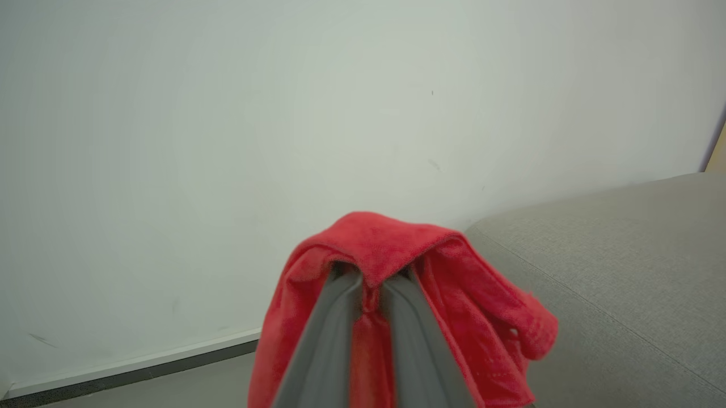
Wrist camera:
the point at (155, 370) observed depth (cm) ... 63.6
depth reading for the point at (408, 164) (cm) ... 66.4
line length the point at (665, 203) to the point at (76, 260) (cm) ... 121.4
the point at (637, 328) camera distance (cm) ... 34.4
